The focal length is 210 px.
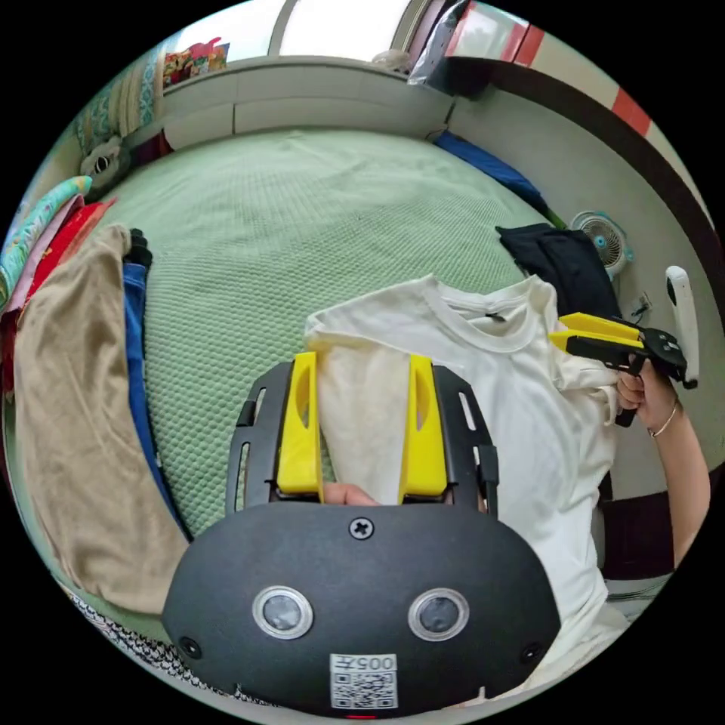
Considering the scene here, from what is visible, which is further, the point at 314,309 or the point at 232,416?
the point at 314,309

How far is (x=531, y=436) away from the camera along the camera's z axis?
0.21 metres

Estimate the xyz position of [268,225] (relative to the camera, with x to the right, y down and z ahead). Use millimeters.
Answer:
(-141, -204, 244)

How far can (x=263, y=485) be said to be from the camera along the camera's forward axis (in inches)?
2.38

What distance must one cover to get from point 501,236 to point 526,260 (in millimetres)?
84

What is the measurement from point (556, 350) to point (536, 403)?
10.8 cm

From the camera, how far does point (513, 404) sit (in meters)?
0.22

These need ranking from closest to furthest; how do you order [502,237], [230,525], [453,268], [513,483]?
[230,525]
[513,483]
[453,268]
[502,237]

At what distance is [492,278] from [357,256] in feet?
0.69

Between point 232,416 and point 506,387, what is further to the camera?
point 506,387

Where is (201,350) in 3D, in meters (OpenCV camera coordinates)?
(-0.158, -0.016, 0.166)

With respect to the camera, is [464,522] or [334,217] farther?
[334,217]

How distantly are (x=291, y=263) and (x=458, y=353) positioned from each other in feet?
0.73

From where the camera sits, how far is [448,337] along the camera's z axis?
9.27 inches

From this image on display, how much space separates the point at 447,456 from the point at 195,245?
1.195ft

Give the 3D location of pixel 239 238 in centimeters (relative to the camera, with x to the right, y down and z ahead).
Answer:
(-17.4, -17.6, 22.5)

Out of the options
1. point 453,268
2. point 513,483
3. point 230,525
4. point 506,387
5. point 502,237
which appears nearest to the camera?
point 230,525

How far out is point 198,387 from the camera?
0.507 feet

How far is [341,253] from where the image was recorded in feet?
0.80

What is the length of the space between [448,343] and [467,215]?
14.69 inches

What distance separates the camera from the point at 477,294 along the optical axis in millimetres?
261

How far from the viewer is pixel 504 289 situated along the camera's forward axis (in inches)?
10.84

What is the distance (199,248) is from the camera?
206 millimetres
